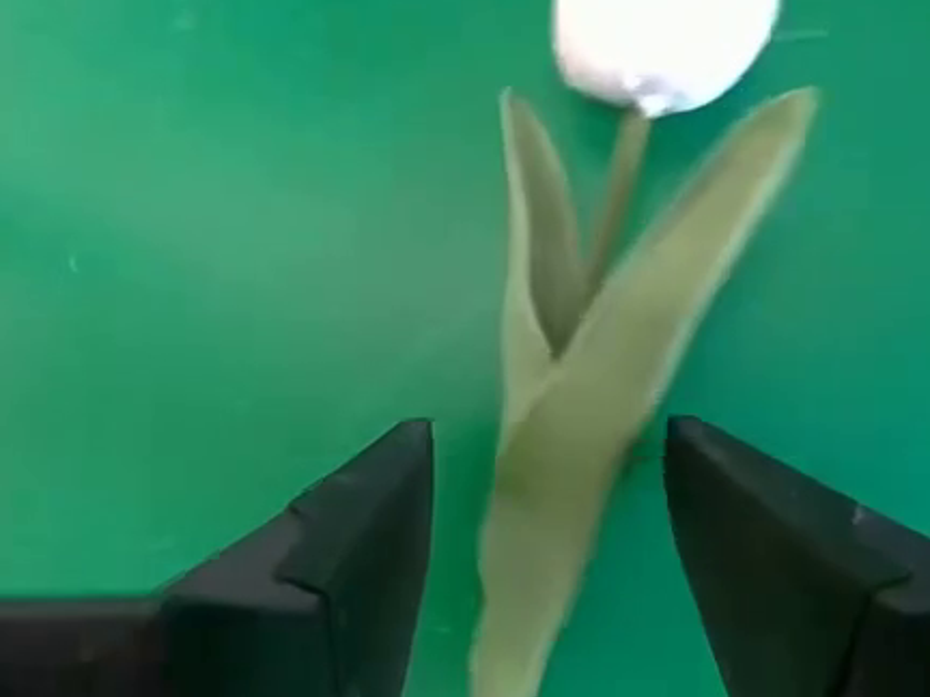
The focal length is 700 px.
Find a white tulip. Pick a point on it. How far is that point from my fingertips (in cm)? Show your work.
Where the fingertips would meet: pixel (559, 443), depth ≈ 10.9 cm
White tulip: pixel (661, 18), depth ≈ 10.7 cm
Ahead = object depth − fingertip depth = 10.7 − 10.9 = -0.2 cm
Right of the fingertips ≈ 1.6 cm
Down from the fingertips ≈ -6.5 cm
Distance = √(ahead² + right² + down²) = √((-0.2)² + 1.6² + (-6.5)²) = 6.7 cm
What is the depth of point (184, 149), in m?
0.15
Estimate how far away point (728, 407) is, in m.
0.12
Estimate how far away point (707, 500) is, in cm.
9.6
